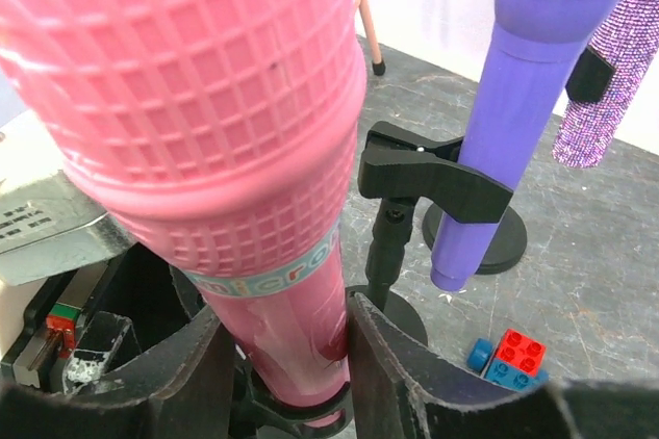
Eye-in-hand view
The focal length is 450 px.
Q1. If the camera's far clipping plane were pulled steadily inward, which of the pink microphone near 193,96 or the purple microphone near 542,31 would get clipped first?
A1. The purple microphone

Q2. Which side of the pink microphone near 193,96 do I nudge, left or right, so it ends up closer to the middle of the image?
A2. Left

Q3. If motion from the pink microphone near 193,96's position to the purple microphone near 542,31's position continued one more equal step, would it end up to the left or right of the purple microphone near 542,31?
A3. Right

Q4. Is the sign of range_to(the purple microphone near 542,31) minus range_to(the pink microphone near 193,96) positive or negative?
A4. Positive

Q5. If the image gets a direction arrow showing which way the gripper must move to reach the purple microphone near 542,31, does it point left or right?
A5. Right

